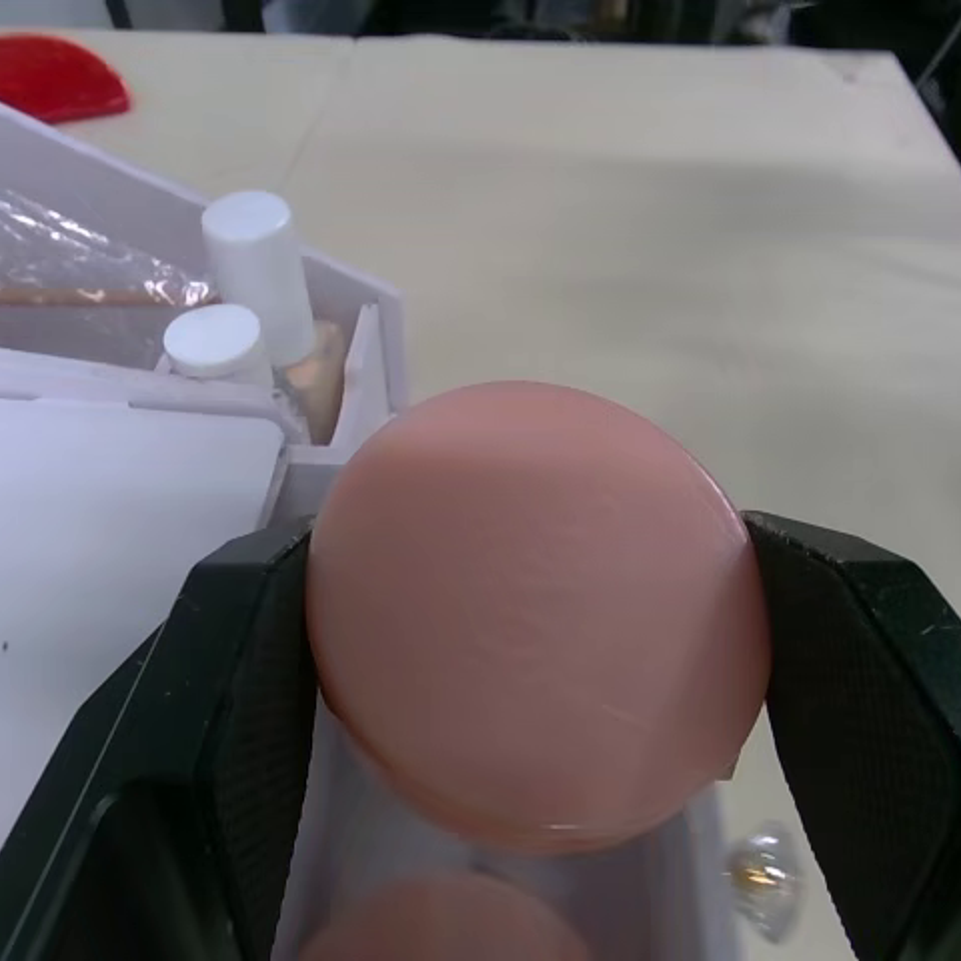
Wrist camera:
Measure the width of the makeup sponge @ (x=535, y=605) from the image. Use millimeters. Tell me briefly.
The makeup sponge @ (x=535, y=605): about 49 millimetres.
Can you measure the beige bottle @ (x=251, y=241) to the makeup sponge @ (x=535, y=605) (millimeters)? Tell me briefly.
About 168 millimetres, straight-line.
In terms of depth, which comes first from the camera: the makeup sponge @ (x=535, y=605) or the beige bottle? Tell me briefly.
I'd say the makeup sponge.
